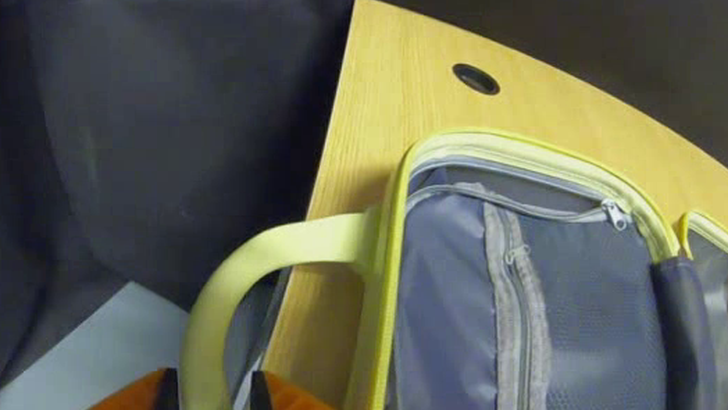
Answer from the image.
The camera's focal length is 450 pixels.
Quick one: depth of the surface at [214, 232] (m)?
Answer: 0.650 metres
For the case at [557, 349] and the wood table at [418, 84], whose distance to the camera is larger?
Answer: The wood table
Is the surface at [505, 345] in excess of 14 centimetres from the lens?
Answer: Yes
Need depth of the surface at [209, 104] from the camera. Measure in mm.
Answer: 521 millimetres
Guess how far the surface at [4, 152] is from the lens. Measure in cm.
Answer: 40.6 centimetres
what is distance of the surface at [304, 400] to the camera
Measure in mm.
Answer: 120 millimetres
